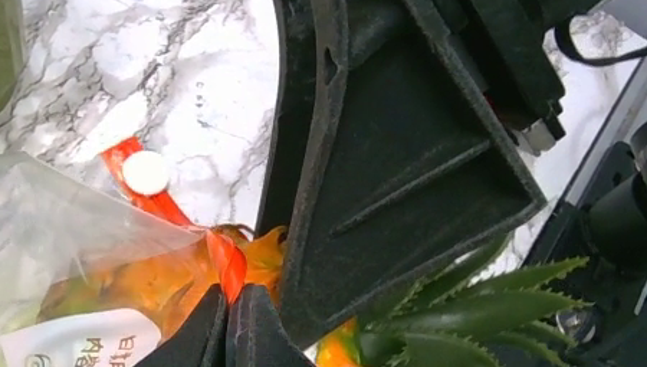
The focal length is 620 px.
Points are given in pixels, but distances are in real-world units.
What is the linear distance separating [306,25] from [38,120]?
0.285 m

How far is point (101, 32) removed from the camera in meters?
0.474

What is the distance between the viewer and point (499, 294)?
210 mm

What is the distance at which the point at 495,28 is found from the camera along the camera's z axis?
0.520ft

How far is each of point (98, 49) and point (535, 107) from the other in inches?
15.08

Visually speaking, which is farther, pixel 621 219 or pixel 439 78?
pixel 621 219

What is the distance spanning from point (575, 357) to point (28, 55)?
44.8cm

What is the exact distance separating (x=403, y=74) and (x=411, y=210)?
1.46 inches

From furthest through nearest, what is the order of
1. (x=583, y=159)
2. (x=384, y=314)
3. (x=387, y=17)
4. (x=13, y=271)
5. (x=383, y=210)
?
(x=583, y=159) > (x=13, y=271) > (x=384, y=314) > (x=383, y=210) > (x=387, y=17)

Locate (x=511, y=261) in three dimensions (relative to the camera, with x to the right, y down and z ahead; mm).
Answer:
(139, 59, 476)

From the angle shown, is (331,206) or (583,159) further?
(583,159)

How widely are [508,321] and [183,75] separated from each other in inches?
13.34

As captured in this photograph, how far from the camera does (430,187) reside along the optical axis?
173 mm

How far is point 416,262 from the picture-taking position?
174 millimetres

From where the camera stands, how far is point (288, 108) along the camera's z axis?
8.54 inches

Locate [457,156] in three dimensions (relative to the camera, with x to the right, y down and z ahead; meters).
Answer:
(0.034, -0.007, 0.162)

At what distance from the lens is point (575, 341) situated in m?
0.446

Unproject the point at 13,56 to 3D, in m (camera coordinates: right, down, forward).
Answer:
(-0.197, -0.081, 0.383)

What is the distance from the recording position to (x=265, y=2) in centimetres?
53.8

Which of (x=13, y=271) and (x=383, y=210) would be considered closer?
(x=383, y=210)

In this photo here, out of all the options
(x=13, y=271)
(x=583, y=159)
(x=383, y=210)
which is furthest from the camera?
(x=583, y=159)

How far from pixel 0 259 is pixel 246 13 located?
28.3 centimetres

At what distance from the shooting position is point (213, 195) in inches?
17.00
